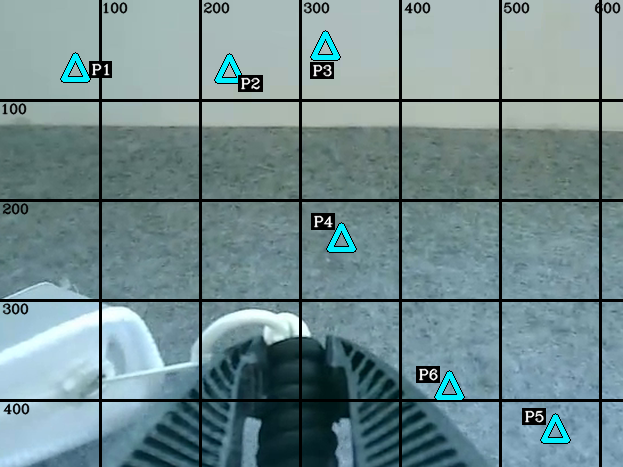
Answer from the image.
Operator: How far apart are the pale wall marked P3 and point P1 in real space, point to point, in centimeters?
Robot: 20 cm.
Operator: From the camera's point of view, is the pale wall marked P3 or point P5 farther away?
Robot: The pale wall marked P3.
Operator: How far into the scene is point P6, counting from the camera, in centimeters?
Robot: 27 cm.
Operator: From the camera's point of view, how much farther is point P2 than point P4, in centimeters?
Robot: 9 cm.
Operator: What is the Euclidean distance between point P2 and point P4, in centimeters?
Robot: 19 cm.
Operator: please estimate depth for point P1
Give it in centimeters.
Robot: 42 cm.
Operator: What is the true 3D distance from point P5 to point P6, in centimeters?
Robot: 6 cm.
